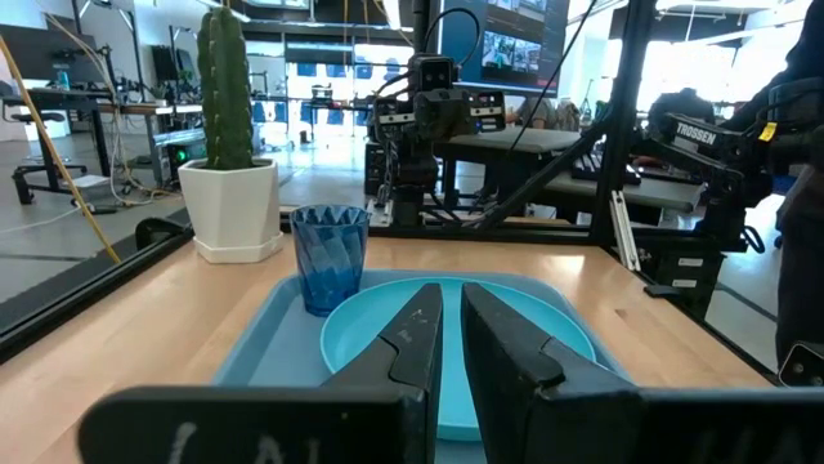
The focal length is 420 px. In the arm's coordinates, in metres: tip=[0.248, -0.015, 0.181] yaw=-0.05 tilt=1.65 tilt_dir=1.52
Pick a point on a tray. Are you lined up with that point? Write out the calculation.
Tray: at (276, 360)
Where the gripper would land if it went straight down: below the image
Gap right in the image ≈ -0.135 m
Gap up in the image ≈ 0.243 m
Image right, in the arm's axes = (cos(yaw), sin(yaw)) = (cos(-0.05), sin(-0.05)) = (0.999, -0.050)
Image up, in the arm's axes = (-sin(yaw), cos(yaw)) = (0.050, 0.999)
Move = gap right × image right + gap up × image up = -0.135 × (0.999, -0.050) + 0.243 × (0.050, 0.999) = (-0.123, 0.250) m
Target = tip + move = (0.248, -0.015) + (-0.123, 0.250) = (0.125, 0.235) m
Distance to move = √((-0.123)² + 0.250²) = 0.279 m
Lined up (within 0.02 m)? 0.279 ≥ 0.02, so no
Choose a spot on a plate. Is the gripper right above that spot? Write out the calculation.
Plate: at (365, 313)
Where the gripper would land if it went straight down: below the image
Gap right in the image ≈ -0.058 m
Gap up in the image ≈ 0.295 m
Image right, in the arm's axes = (cos(yaw), sin(yaw)) = (cos(-0.05), sin(-0.05)) = (0.999, -0.050)
Image up, in the arm's axes = (-sin(yaw), cos(yaw)) = (0.050, 0.999)
Move = gap right × image right + gap up × image up = -0.058 × (0.999, -0.050) + 0.295 × (0.050, 0.999) = (-0.043, 0.298) m
Target = tip + move = (0.248, -0.015) + (-0.043, 0.298) = (0.205, 0.283) m
Distance to move = √((-0.043)² + 0.298²) = 0.301 m
Lined up (within 0.02 m)? 0.301 ≥ 0.02, so no
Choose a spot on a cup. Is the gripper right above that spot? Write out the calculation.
Cup: at (332, 233)
Where the gripper would land if it went straight down: below the image
Gap right in the image ≈ -0.091 m
Gap up in the image ≈ 0.308 m
Image right, in the arm's axes = (cos(yaw), sin(yaw)) = (cos(-0.05), sin(-0.05)) = (0.999, -0.050)
Image up, in the arm's axes = (-sin(yaw), cos(yaw)) = (0.050, 0.999)
Move = gap right × image right + gap up × image up = -0.091 × (0.999, -0.050) + 0.308 × (0.050, 0.999) = (-0.076, 0.312) m
Target = tip + move = (0.248, -0.015) + (-0.076, 0.312) = (0.172, 0.297) m
Distance to move = √((-0.076)² + 0.312²) = 0.321 m
Lined up (within 0.02 m)? 0.321 ≥ 0.02, so no
